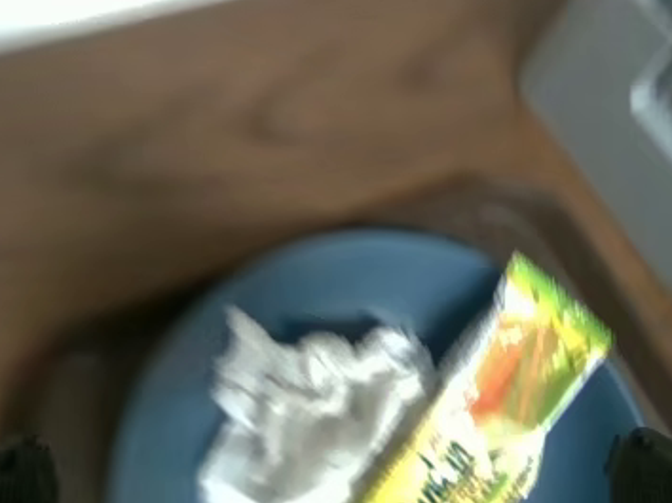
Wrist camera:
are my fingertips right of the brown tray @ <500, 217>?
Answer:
Nope
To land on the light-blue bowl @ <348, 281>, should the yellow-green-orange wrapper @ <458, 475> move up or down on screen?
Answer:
Up
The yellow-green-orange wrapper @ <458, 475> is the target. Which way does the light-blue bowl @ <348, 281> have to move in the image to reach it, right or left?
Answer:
Right
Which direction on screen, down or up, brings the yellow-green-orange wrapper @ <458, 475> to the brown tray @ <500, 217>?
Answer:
Up
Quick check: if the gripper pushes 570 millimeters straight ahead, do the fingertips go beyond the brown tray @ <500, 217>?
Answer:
Yep
